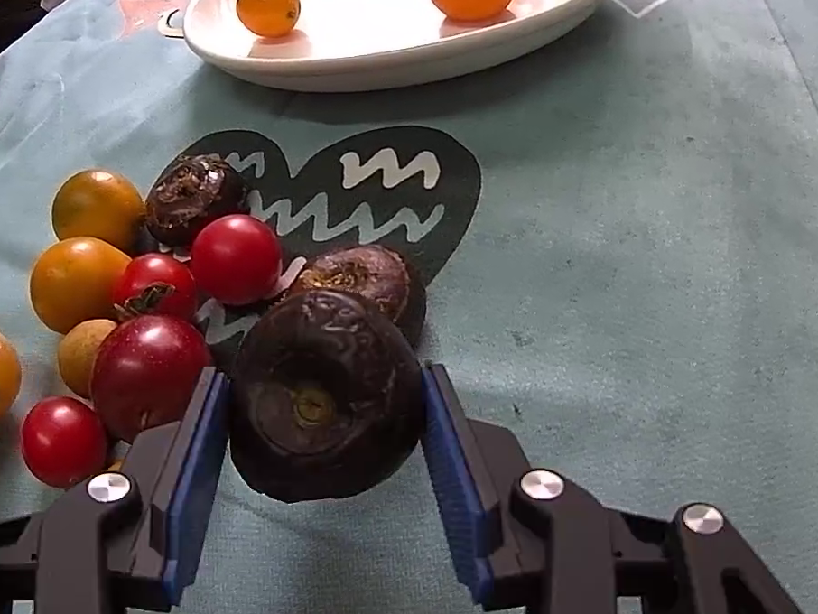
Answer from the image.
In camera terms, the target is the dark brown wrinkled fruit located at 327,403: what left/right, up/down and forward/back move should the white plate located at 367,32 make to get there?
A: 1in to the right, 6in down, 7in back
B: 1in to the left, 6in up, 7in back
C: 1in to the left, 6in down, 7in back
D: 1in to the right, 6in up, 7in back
C
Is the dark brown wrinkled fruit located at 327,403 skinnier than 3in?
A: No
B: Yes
B
